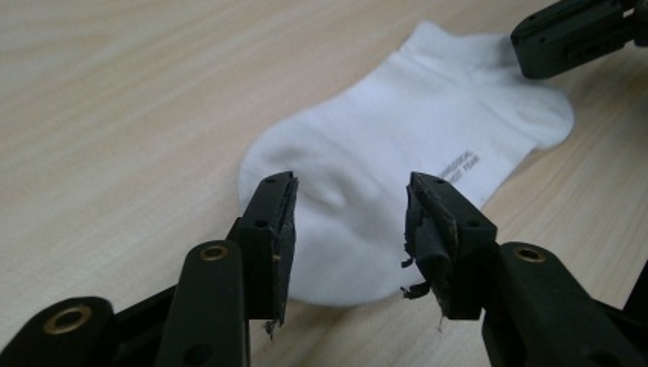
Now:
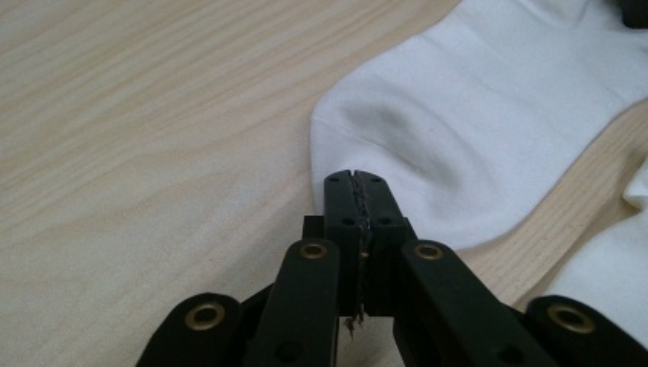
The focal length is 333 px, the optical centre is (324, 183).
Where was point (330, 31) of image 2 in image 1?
out of view
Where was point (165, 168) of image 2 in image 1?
[51, 30]
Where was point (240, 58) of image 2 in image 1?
out of view
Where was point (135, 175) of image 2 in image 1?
[24, 32]
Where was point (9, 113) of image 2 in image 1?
out of view
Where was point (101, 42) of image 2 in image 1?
out of view
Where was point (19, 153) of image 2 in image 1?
out of view
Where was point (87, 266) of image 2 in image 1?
out of view
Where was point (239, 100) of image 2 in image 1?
out of view
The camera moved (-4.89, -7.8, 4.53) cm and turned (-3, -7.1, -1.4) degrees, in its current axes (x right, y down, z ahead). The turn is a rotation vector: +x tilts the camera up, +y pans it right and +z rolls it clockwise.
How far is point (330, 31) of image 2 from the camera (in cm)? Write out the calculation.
Same point in image 1: out of view, so can't triangulate
Estimated depth ≈ 15.2 cm
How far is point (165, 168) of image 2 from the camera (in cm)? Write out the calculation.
Same point in image 1: (51, 30)
Lens distortion: small
Without the rotation = (51, 30) rotated by (3, 7.1, 1.4) degrees = (112, 17)
Disparity in y = 17 - 168 = -151 px
Pixels from centre = 17 - 183 = -166 px
Depth = (focal length · move down - pixels from centre · move ahead) / disparity = (333 · (-7.8) - (-166) · 4.53) / (-151) = (-2597.4 - (-751.98)) / (-151) = -1845.42 / (-151) = 12.2 cm
